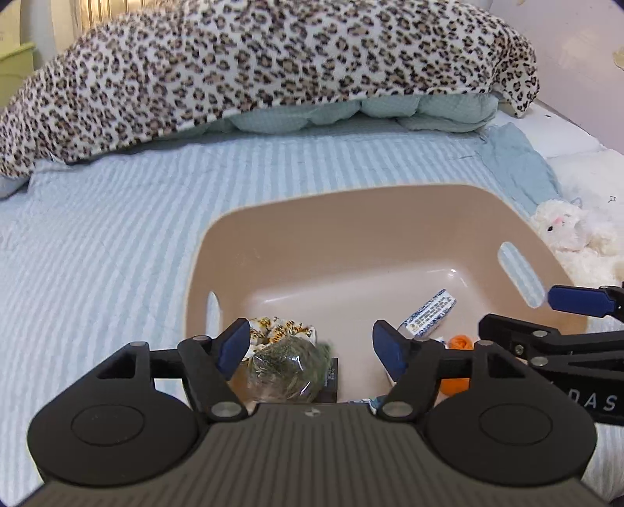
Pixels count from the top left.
[request] Which is the closer of the two, the surface at (490, 286) or the leopard-print blanket located at (254, 66)?
[reply] Of the leopard-print blanket located at (254, 66) and the surface at (490, 286), the one nearer the lens is the surface at (490, 286).
[request] Give me the range from the camera to the surface at (158, 107). (Unit: millimetres)
[reply] The surface at (158, 107) sits 483 mm from the camera.
[request] Quick check: how far is the surface at (490, 286) from the blue-and-white carton located at (429, 312)? (Unit: millimetres)
[reply] Measured in 3D, the distance from the surface at (490, 286) to the blue-and-white carton located at (429, 312) is 105 mm.
[request] What depth would a depth sensor at the camera report for the tan plastic basin located at (390, 218)? (Unit: millimetres)
[reply] From the viewpoint of this photo, the tan plastic basin located at (390, 218) is 286 mm away.
[request] Camera-to-surface at (314, 203) range? (Unit: millimetres)
[reply] From the viewpoint of this photo, the surface at (314, 203) is 261 mm away.
[request] From the camera, how far is the surface at (456, 347)? (Unit: millimetres)
[reply] The z-distance from the camera to the surface at (456, 347) is 238 mm.
